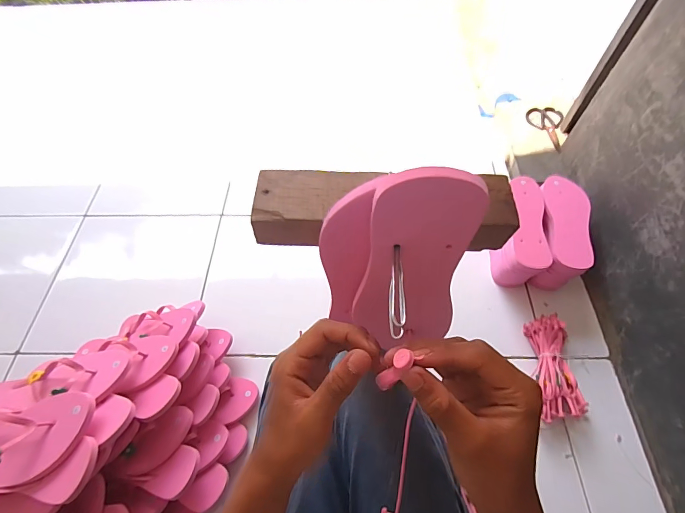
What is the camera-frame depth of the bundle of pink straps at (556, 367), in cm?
74.7
